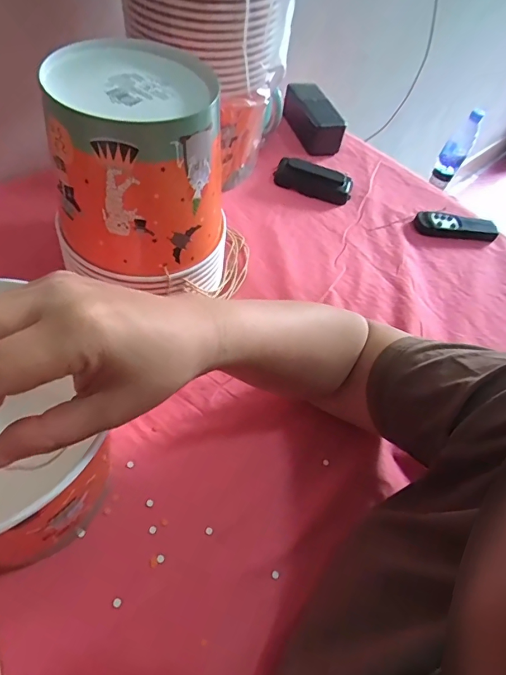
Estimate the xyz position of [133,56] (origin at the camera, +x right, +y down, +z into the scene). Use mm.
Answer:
(-99, -233, 363)

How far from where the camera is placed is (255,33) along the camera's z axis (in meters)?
0.430

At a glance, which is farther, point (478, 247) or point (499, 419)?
point (478, 247)

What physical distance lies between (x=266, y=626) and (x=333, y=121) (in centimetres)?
62.8

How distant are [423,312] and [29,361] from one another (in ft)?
1.443

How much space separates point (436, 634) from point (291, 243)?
1.382 ft

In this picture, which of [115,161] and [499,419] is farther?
[115,161]

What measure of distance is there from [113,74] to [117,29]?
0.567 feet

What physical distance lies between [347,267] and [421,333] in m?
0.119

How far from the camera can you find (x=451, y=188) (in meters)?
2.397

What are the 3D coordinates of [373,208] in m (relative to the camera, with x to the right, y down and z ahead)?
(0.171, -0.184, 0.623)

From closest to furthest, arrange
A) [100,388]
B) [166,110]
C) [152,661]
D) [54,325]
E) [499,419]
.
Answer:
1. [54,325]
2. [100,388]
3. [499,419]
4. [152,661]
5. [166,110]

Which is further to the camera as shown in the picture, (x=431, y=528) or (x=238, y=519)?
(x=238, y=519)

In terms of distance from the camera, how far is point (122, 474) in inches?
13.85

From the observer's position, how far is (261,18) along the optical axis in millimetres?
417

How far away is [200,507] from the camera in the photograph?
346mm

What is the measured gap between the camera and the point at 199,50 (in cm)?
43.5

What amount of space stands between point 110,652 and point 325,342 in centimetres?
25.3

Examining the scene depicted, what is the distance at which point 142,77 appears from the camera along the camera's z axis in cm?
34.8

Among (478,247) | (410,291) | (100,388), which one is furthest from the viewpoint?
(478,247)

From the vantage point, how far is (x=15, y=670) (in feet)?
0.861

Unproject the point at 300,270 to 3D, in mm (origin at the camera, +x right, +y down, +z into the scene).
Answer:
(55, -78, 513)

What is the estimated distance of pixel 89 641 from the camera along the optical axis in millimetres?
285
